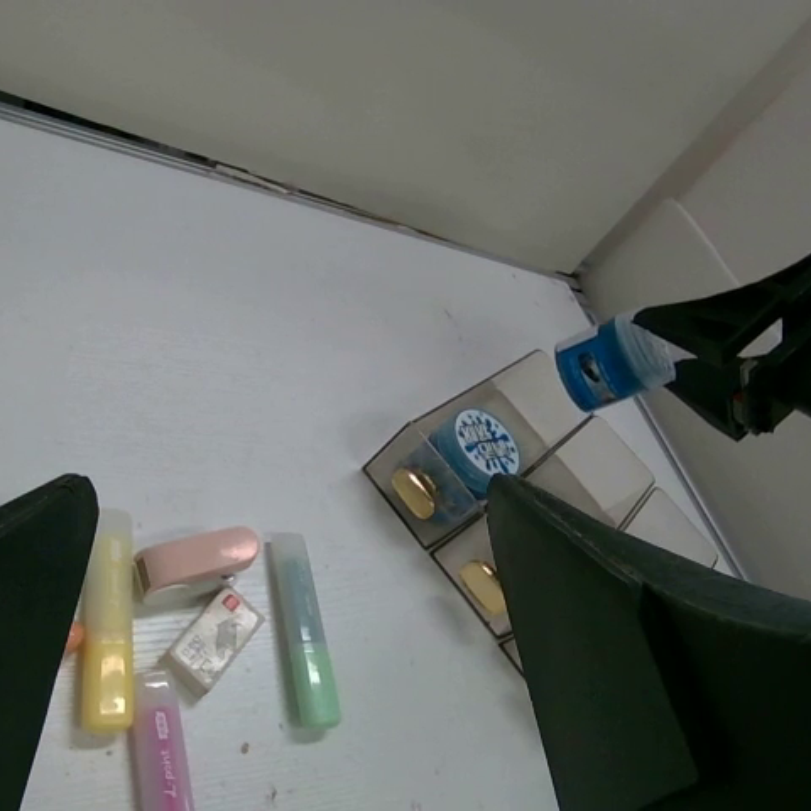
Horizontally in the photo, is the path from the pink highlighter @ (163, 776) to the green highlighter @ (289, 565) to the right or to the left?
right
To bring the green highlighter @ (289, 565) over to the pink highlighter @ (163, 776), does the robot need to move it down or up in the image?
down
